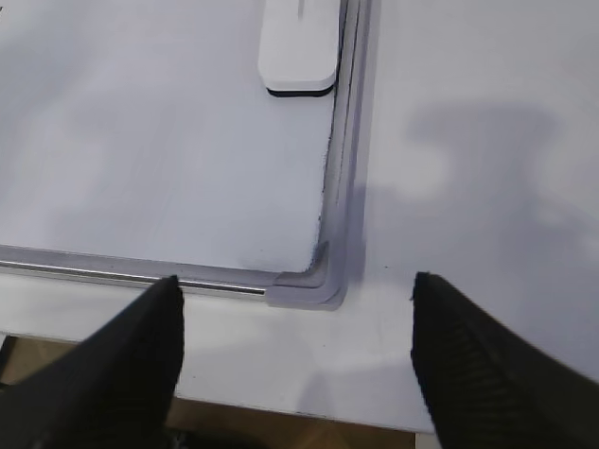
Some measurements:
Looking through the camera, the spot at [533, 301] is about 30.1 cm away.
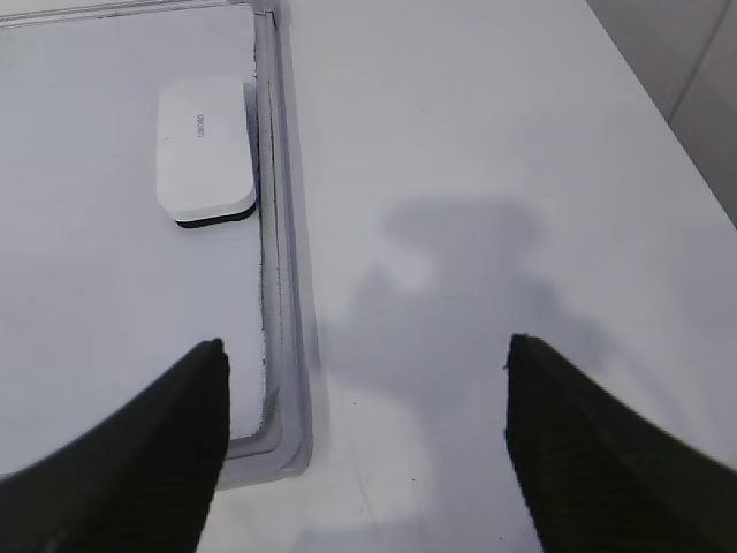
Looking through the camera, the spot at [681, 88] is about 52.4 cm away.
